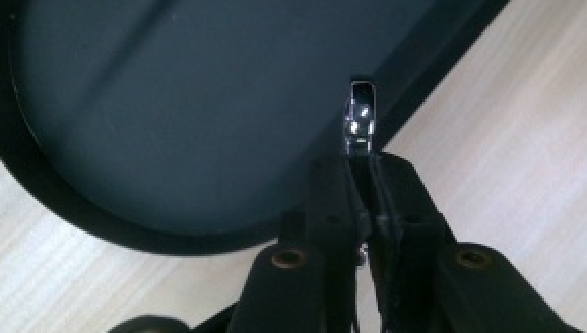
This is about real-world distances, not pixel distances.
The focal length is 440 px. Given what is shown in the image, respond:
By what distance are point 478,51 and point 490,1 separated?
0.024 metres

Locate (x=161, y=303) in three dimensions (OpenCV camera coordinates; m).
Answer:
(-0.057, 0.060, 0.196)

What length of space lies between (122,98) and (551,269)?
0.711ft

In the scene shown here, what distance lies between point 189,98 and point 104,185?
0.051 meters

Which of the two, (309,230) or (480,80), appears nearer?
(309,230)

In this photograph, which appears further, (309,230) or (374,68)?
(374,68)

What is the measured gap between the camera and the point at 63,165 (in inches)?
7.36

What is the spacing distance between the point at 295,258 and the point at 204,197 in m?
0.126

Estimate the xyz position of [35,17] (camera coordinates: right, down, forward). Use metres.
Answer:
(-0.103, -0.060, 0.180)

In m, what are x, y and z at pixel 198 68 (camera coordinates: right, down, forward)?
(-0.040, -0.042, 0.189)

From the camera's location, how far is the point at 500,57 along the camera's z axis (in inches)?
7.94

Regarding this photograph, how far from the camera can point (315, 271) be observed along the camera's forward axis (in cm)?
7.0

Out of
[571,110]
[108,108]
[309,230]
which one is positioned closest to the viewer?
[309,230]

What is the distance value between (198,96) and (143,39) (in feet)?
0.105

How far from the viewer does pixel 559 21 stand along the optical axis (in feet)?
0.667

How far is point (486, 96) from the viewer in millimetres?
203

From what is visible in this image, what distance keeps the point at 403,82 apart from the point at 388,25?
2.6cm

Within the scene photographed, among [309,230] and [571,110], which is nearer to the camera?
[309,230]

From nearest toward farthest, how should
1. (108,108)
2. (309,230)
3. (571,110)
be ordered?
1. (309,230)
2. (108,108)
3. (571,110)

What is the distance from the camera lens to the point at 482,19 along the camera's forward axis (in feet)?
0.653

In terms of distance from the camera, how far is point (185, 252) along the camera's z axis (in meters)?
0.179

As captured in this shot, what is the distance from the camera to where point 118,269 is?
0.632 ft

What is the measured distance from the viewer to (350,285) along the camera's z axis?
0.264ft
